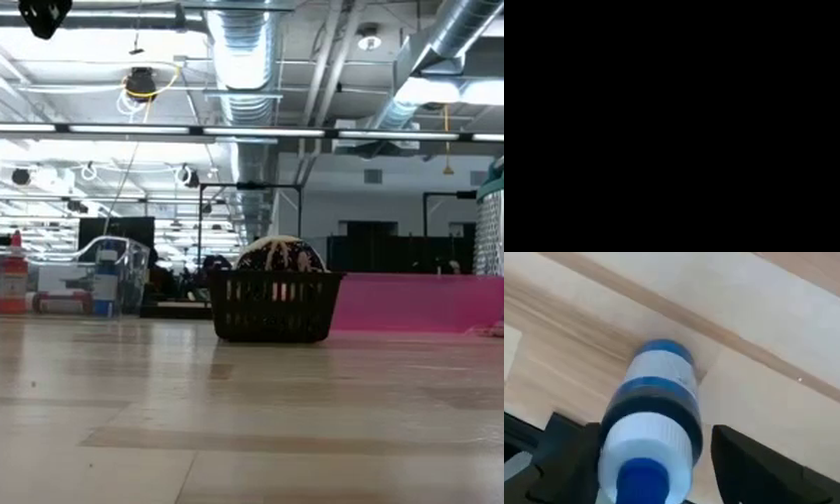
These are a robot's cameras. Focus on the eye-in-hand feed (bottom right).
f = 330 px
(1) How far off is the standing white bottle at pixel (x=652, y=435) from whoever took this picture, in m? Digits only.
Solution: 0.095
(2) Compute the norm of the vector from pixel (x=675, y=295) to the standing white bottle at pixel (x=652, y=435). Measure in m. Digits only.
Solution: 0.096
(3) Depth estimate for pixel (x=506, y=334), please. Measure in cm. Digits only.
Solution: 17.8
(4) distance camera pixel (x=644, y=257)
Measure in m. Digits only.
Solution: 0.163
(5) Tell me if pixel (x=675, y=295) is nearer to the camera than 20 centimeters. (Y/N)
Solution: Y
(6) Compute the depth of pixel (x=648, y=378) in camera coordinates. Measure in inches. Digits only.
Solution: 4.8
